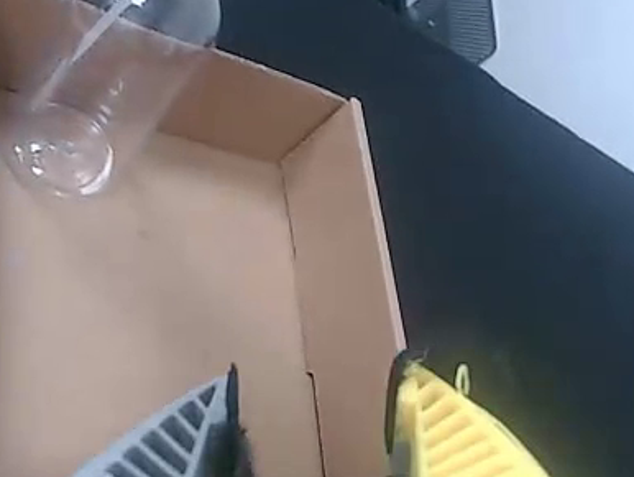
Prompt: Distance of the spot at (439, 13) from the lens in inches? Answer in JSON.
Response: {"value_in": 59.8}

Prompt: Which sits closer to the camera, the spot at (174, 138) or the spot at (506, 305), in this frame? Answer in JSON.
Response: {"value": "spot at (174, 138)"}

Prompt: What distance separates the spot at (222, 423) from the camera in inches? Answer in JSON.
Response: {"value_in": 4.8}

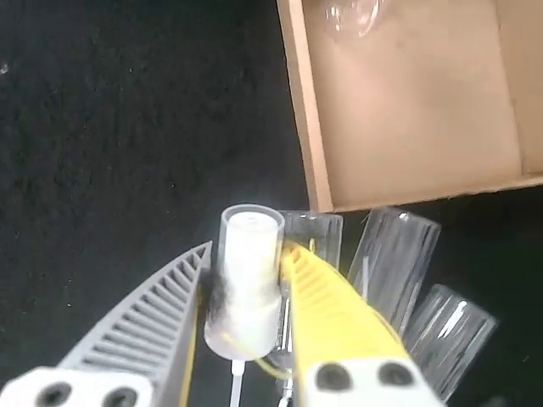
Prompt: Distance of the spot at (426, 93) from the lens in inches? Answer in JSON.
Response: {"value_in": 10.6}

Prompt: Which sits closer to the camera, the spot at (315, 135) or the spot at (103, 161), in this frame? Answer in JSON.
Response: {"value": "spot at (315, 135)"}

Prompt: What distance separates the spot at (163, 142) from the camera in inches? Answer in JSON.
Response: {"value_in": 10.5}

